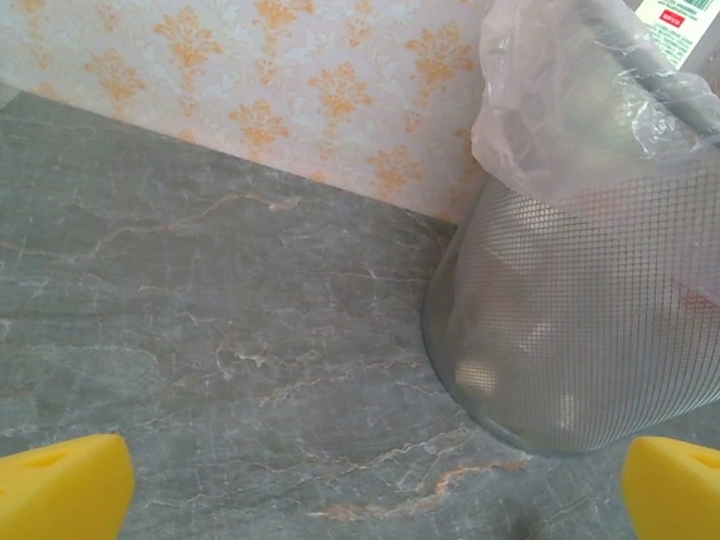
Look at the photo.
Depth-wise, how much farther is the point at (276, 144) than the point at (535, 266)? 8.5 inches
What's the straight distance from the point at (657, 53) over to the point at (135, 344)? 14.0 inches
Is the point at (612, 181) or the point at (87, 407) the nearer one? the point at (612, 181)
What depth does the camera see the point at (334, 232) at? 18.9 inches
Give the 3D distance separating the point at (87, 407) and the point at (612, 181). 13.2 inches
